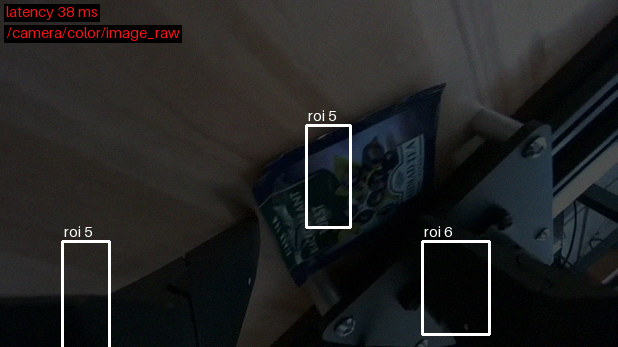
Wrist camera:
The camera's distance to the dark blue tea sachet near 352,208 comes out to 104mm.
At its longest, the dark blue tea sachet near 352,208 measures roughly 65mm.
